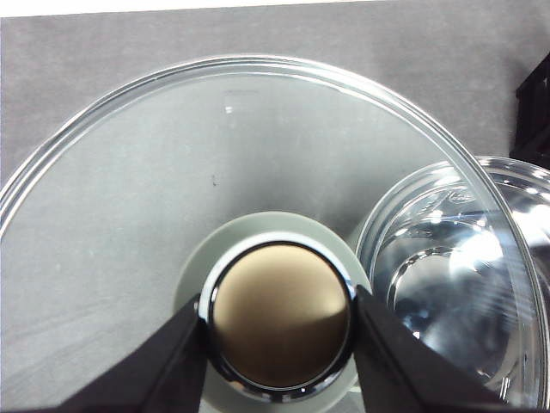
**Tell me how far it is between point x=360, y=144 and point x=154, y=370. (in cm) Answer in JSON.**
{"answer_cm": 45.7}

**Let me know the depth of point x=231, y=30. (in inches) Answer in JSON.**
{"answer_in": 22.8}

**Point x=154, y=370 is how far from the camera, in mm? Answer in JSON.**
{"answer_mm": 80}

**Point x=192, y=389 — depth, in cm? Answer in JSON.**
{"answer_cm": 9.4}

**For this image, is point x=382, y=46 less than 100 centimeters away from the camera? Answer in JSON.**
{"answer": true}

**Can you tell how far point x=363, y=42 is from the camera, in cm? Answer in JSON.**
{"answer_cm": 57.3}

